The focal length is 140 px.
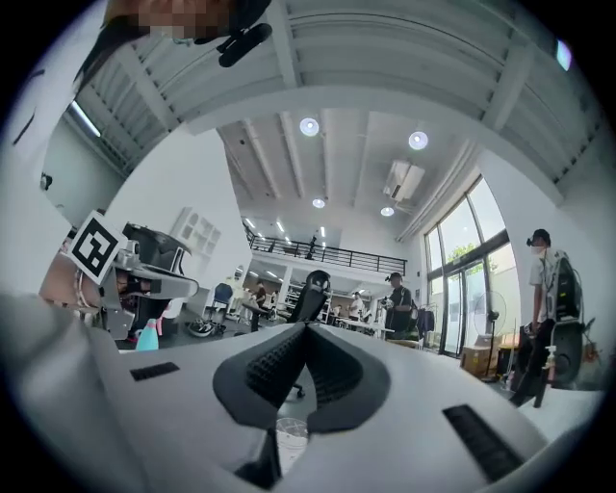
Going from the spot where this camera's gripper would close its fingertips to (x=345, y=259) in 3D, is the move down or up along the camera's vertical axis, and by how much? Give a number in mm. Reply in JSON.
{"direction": "down", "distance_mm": 367}

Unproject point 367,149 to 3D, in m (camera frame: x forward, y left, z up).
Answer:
(4.238, -1.995, 3.500)

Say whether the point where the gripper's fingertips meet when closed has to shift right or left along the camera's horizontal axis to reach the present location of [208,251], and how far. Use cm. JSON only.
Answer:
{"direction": "left", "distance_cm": 231.3}

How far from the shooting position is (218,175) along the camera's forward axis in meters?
2.792

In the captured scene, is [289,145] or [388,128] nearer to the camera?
[388,128]

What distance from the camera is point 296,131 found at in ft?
14.464

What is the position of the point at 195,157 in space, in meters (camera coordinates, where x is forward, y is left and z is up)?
(2.059, 2.180, 1.782)

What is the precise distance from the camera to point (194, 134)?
50.57 inches

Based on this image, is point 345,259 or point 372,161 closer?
point 372,161

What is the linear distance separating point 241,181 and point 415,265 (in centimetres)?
964.5

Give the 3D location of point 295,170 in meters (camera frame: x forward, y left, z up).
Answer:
(5.831, 0.601, 3.472)

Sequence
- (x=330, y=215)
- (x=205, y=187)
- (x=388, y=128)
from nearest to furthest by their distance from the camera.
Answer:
(x=205, y=187) → (x=388, y=128) → (x=330, y=215)

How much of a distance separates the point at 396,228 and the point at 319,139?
540.2cm

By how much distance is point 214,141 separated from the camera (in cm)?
237.1

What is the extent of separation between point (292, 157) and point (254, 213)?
12.089ft

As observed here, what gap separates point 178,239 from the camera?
203.1 centimetres

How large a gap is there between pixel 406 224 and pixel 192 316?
8.147 m

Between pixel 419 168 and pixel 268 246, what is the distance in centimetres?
720.2

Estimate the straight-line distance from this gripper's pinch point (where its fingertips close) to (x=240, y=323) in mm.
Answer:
3830

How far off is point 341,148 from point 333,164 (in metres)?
0.750

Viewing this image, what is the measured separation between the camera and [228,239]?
11.753ft

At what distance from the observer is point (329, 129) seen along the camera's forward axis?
404.0cm

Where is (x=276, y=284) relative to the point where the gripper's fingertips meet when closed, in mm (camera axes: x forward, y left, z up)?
(6914, 1641, -1655)

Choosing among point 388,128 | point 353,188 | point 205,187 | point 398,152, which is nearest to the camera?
point 205,187

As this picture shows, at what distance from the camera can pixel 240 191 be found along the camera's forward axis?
750.3 cm

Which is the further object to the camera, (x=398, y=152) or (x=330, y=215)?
(x=330, y=215)

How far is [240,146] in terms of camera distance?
5007 mm
